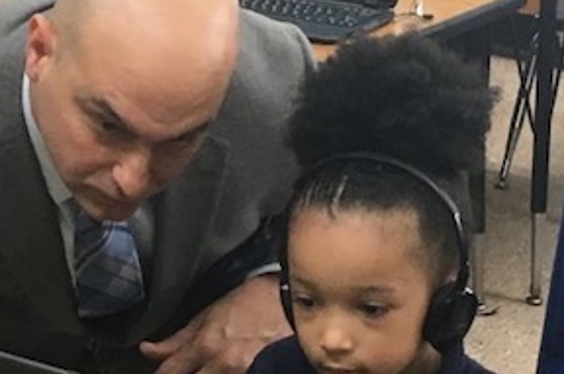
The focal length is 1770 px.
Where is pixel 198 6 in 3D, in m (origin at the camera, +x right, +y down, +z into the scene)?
(-0.08, -0.16, 1.62)

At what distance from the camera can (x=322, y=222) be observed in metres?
1.63

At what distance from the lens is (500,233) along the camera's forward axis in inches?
168

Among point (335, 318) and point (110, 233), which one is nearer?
point (335, 318)

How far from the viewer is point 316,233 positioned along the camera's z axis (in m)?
1.63

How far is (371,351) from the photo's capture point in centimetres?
161

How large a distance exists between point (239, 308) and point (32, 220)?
0.89 feet

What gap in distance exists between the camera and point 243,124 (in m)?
1.95

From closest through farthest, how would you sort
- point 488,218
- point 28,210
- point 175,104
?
point 175,104
point 28,210
point 488,218

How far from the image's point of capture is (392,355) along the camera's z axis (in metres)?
1.62

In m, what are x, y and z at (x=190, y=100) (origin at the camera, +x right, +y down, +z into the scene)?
(-0.08, -0.08, 1.59)

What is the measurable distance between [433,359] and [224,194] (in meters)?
0.40

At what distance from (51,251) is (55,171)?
164 millimetres

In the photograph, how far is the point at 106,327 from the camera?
2.03 m

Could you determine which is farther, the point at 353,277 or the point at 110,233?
the point at 110,233

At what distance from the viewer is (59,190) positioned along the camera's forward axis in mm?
1836

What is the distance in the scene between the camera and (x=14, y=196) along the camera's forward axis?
1853mm

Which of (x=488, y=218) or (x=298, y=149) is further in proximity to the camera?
(x=488, y=218)

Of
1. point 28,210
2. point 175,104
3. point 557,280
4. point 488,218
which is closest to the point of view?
point 175,104

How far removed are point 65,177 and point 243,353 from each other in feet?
1.29

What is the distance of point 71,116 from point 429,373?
1.35 feet

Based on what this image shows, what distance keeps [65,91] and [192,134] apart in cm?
12

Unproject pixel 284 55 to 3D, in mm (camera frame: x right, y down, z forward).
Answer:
(3, -150, 2026)
